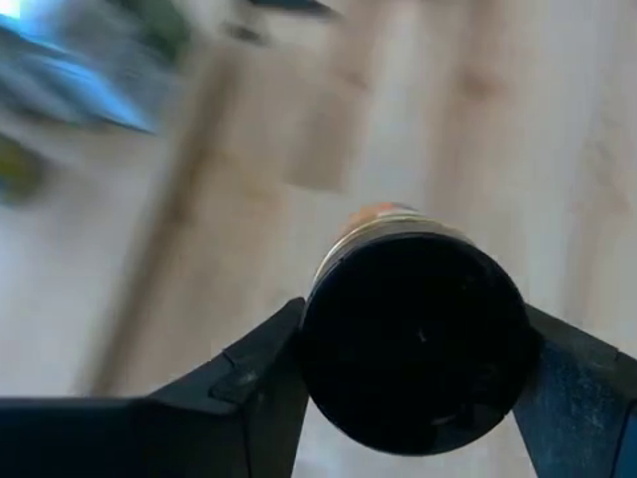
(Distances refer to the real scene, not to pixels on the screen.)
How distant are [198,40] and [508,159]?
24.1 cm

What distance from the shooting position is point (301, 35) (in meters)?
0.36

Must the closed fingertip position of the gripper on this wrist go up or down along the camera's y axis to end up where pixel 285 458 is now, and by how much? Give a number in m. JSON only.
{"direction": "down", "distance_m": 0.021}

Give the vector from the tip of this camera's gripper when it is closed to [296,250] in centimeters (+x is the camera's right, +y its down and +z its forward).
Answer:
(-3.6, -1.2, 20.3)

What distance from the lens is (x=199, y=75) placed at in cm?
31.3

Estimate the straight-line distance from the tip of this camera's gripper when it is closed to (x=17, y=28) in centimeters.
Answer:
22.5

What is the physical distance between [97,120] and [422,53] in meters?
0.24

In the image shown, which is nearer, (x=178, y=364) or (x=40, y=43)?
(x=40, y=43)

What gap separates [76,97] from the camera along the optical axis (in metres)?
0.28

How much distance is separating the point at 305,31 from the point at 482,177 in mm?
192

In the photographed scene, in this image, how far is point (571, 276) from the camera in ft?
0.89

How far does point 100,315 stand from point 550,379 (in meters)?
0.27

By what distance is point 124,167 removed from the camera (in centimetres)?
30.0

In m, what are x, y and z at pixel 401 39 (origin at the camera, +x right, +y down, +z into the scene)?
(0.068, -0.162, 0.344)

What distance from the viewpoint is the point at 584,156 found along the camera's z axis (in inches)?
11.49

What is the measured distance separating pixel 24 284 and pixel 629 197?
40.6cm

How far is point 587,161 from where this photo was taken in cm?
29.0

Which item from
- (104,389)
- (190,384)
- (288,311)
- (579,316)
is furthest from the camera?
(104,389)

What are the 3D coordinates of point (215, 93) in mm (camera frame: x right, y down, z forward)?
(-82, -118, 360)

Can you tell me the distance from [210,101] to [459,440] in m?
0.33

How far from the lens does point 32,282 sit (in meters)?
0.29

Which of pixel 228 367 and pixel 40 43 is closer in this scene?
pixel 228 367

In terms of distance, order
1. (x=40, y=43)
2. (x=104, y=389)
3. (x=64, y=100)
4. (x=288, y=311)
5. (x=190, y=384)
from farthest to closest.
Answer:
(x=104, y=389) → (x=64, y=100) → (x=40, y=43) → (x=288, y=311) → (x=190, y=384)

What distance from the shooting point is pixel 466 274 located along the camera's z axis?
0.08 m

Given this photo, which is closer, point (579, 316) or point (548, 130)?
point (579, 316)

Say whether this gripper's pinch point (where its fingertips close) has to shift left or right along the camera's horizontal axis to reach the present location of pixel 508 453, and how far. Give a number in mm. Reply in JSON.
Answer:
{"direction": "right", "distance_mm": 95}

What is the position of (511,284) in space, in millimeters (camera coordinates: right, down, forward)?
(38, 9, 80)
